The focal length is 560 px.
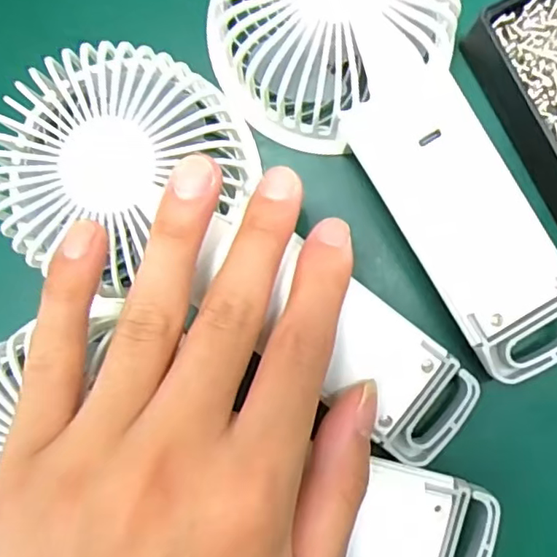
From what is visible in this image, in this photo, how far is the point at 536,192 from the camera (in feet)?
0.692

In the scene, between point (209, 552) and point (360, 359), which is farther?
point (360, 359)

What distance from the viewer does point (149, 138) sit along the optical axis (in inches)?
6.90

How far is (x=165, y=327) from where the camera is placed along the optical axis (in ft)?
0.520

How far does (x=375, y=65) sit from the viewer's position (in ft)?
0.583

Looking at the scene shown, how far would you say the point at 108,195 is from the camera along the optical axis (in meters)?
0.174

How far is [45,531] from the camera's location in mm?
138

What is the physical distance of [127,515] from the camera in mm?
134

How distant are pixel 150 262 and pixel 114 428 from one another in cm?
4.6

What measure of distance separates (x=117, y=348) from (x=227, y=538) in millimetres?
57

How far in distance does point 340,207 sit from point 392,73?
5.5cm

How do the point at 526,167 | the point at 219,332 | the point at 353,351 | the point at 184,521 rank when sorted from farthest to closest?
1. the point at 526,167
2. the point at 353,351
3. the point at 219,332
4. the point at 184,521

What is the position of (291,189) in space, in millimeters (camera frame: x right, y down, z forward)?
(4, -28, 177)

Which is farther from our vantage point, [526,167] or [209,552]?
[526,167]

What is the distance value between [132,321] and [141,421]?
0.092 ft

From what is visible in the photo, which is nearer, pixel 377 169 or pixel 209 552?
pixel 209 552

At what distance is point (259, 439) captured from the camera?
143 mm

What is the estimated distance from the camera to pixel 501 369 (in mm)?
190

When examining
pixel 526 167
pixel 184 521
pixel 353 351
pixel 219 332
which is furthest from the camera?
pixel 526 167

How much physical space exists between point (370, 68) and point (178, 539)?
5.71 inches

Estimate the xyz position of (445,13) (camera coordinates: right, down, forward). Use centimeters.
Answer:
(5.3, -8.4, 17.8)

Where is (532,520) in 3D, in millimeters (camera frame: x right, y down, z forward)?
(94, 89, 204)
